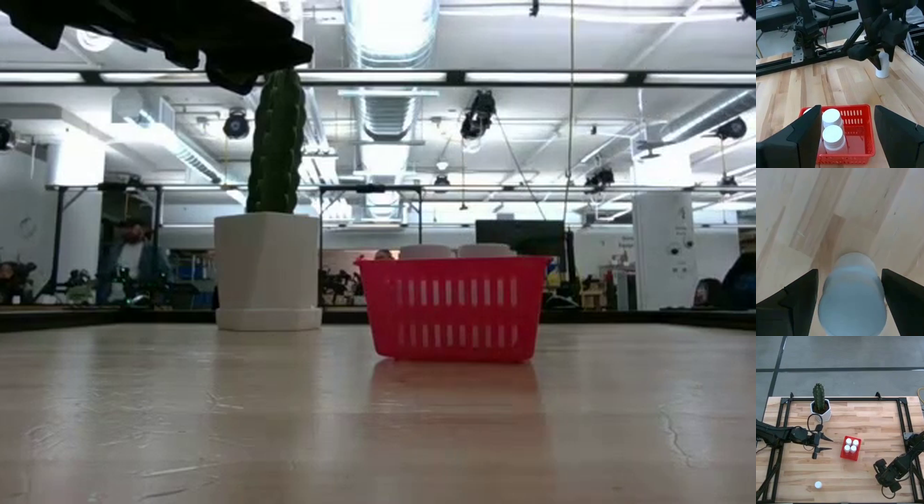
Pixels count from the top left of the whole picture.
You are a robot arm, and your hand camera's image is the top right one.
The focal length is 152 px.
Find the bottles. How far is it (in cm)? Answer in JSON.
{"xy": [833, 135], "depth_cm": 27.6}
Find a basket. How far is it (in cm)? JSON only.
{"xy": [864, 139], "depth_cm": 35.6}
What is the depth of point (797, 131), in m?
0.067
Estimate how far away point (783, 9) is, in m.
0.981
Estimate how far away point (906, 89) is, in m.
0.482
